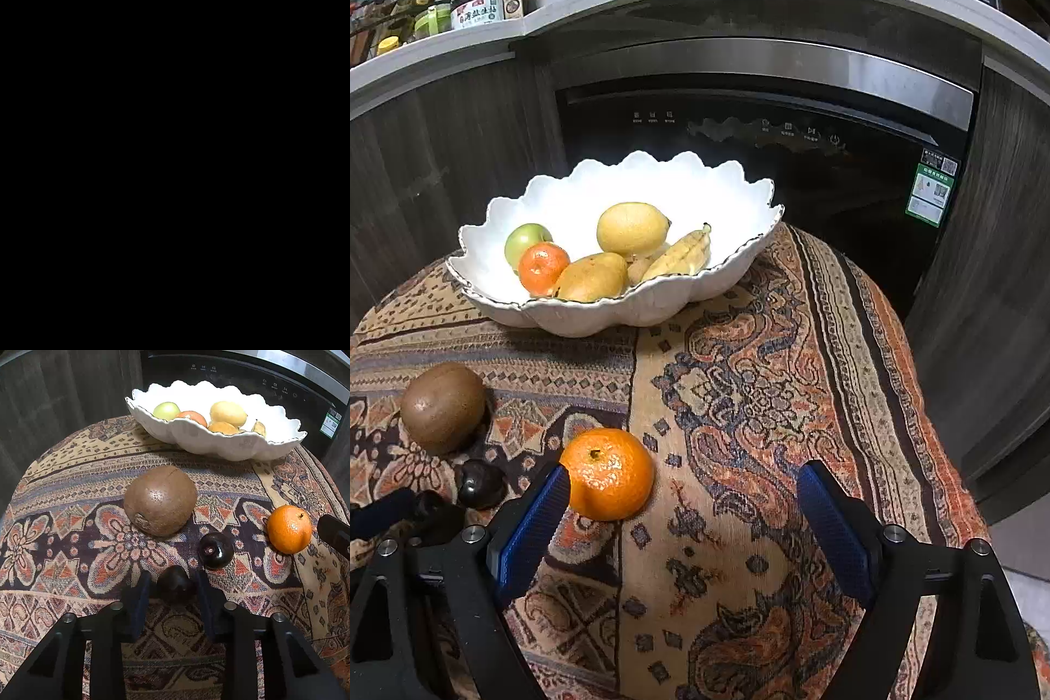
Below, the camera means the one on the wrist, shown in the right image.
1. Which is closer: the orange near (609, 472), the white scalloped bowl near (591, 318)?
The orange is in front.
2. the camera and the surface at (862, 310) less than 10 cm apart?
No.
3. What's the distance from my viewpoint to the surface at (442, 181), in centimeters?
Somewhere near 35.3 cm.
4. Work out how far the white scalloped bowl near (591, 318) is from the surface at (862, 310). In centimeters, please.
That's roughly 21.4 cm.
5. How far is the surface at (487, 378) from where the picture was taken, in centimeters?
Looks like 21.5 cm.
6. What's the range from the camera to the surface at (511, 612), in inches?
Its depth is about 4.4 in.
